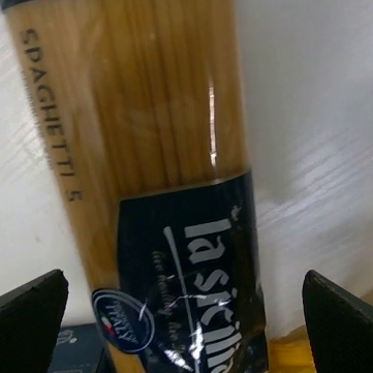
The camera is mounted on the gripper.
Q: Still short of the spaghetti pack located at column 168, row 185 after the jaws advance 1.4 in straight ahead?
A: no
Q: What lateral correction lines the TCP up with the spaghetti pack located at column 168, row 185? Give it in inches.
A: It comes to 0.2 in left.
